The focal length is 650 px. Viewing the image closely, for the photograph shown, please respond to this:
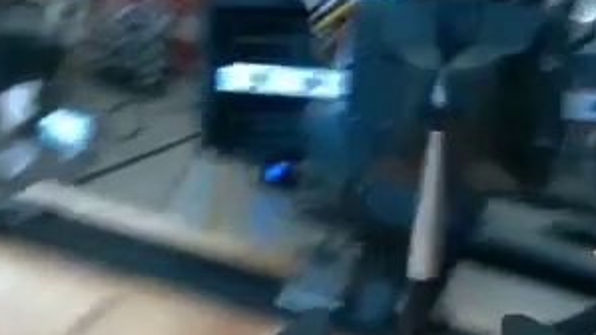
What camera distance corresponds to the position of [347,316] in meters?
0.57

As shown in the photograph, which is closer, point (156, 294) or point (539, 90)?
point (539, 90)

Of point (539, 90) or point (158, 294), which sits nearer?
point (539, 90)

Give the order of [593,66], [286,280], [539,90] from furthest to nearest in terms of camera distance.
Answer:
[286,280]
[593,66]
[539,90]

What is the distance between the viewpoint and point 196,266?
2.065 ft

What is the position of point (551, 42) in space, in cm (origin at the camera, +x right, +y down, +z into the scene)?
(7.7, -3.8, 19.4)

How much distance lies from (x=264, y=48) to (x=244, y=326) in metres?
0.36

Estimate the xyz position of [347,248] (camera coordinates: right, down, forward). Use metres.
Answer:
(0.047, 0.074, 0.587)

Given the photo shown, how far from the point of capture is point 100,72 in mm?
4266

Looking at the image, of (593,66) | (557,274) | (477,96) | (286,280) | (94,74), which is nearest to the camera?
(477,96)

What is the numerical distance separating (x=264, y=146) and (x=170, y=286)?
38.1cm

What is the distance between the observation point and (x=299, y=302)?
589 millimetres

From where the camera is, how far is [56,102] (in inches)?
127.86

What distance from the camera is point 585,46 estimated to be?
0.680 feet

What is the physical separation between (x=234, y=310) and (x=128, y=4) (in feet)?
12.90

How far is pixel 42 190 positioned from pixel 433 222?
627mm

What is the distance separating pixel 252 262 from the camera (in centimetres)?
67.3

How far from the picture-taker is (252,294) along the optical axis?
59.8 cm

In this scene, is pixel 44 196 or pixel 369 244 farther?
pixel 44 196

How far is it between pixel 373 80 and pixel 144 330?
14.53 inches

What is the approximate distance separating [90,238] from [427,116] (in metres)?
0.53

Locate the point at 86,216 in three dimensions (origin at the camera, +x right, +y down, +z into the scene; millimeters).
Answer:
(-212, 51, 680)

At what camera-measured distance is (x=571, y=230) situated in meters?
1.01
